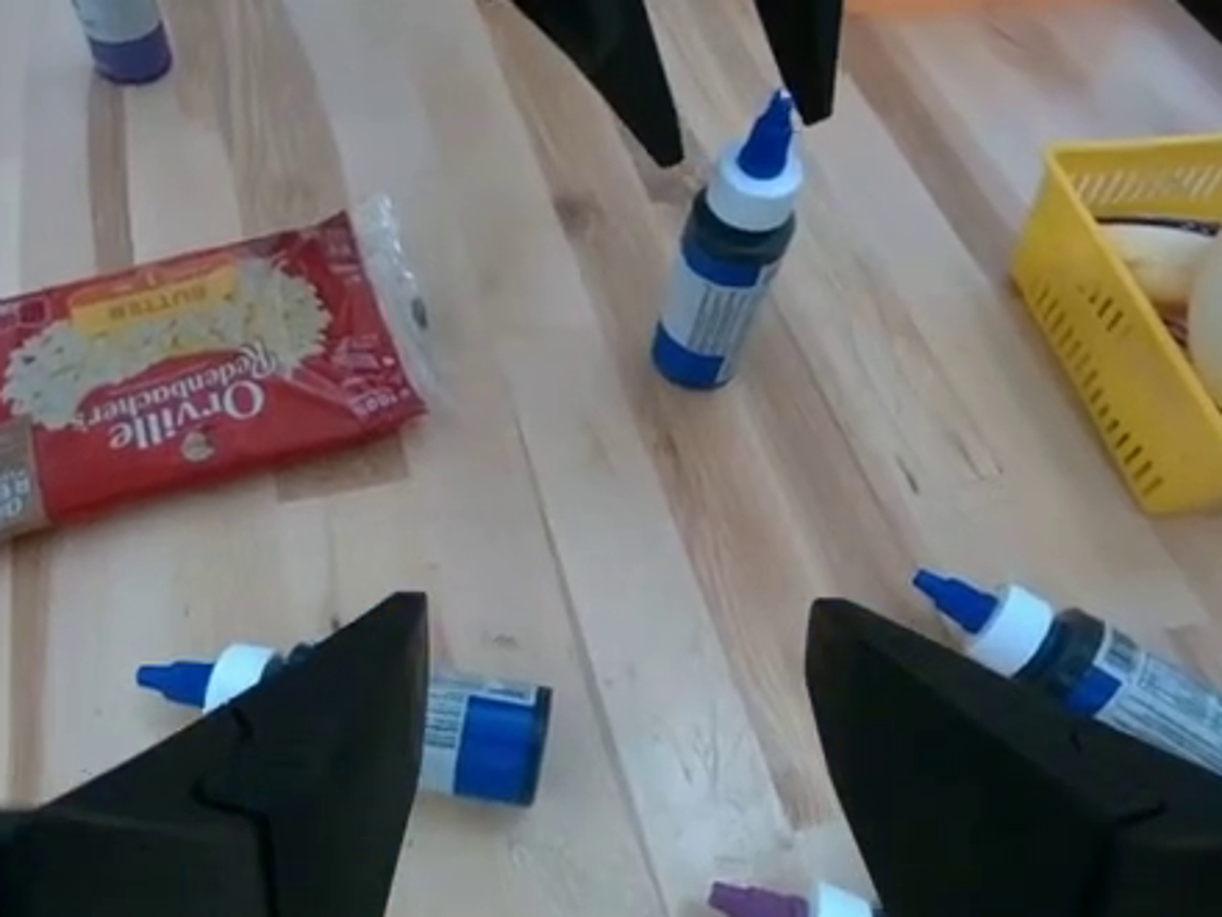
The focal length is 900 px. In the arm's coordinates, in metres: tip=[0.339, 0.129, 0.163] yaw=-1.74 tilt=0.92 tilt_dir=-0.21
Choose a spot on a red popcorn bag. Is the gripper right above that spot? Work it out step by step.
Red popcorn bag: pixel (176, 393)
Where the gripper would land: (544, 874)
Gap right in the picture ≈ -0.132 m
Gap up in the picture ≈ 0.154 m
Picture right, in the arm's axes = (cos(yaw), sin(yaw)) = (cos(-1.74), sin(-1.74)) = (-0.168, -0.986)
Picture up, in the arm's axes = (-sin(yaw), cos(yaw)) = (0.986, -0.168)
Move = gap right × picture right + gap up × picture up = -0.132 × (-0.168, -0.986) + 0.154 × (0.986, -0.168) = (0.174, 0.104) m
Goal = tip + move = (0.339, 0.129) + (0.174, 0.104) = (0.513, 0.233) m
Distance to move = √(0.174² + 0.104²) = 0.203 m
Lined up (within 0.02 m)? 0.203 ≥ 0.02, so no
